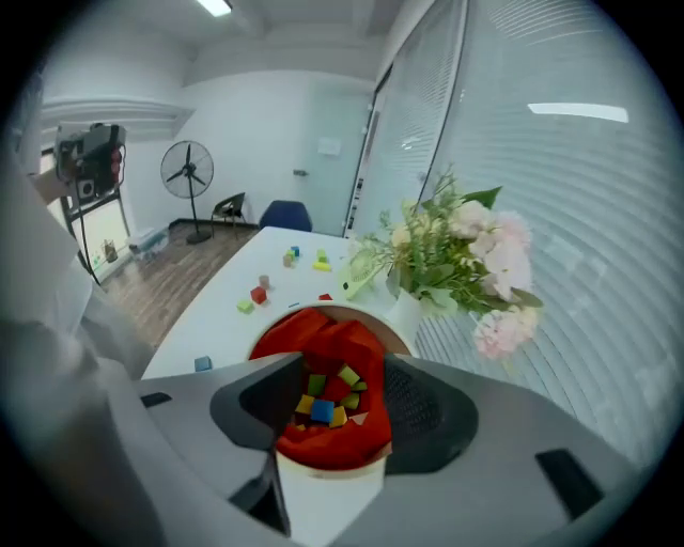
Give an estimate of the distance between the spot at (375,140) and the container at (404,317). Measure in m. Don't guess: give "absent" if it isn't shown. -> 1.525
